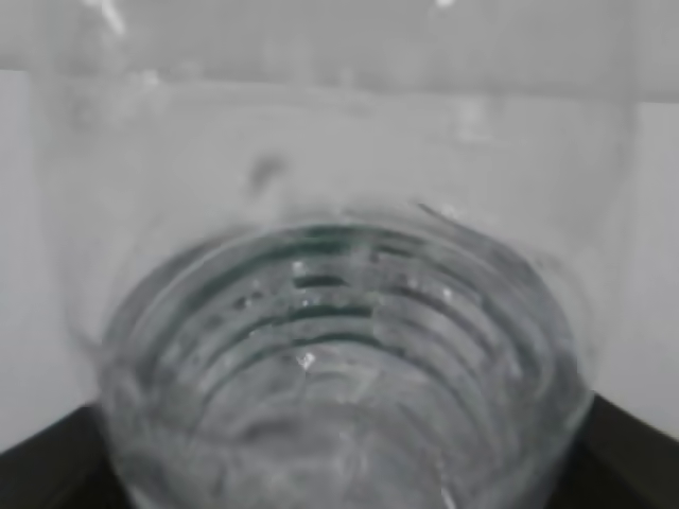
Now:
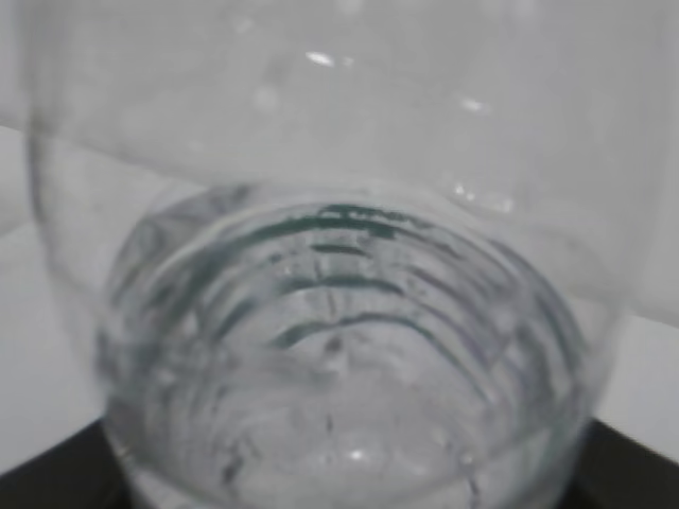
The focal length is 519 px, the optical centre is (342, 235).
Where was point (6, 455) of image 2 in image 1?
out of view
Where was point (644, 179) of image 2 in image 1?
out of view
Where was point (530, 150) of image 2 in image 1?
out of view
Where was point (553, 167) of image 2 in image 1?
out of view
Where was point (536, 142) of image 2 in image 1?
out of view
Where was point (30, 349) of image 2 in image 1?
out of view
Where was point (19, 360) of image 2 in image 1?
out of view
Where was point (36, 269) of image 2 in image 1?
out of view
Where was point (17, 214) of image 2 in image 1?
out of view
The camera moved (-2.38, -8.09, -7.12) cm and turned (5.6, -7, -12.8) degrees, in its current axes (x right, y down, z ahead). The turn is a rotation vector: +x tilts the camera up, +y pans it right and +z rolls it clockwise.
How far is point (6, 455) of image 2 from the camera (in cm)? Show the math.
Same point in image 1: out of view, so can't triangulate
Depth by eye ≈ 25.1 cm
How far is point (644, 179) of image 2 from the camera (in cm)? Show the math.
Same point in image 1: out of view, so can't triangulate
Depth by eye ≈ 37.8 cm
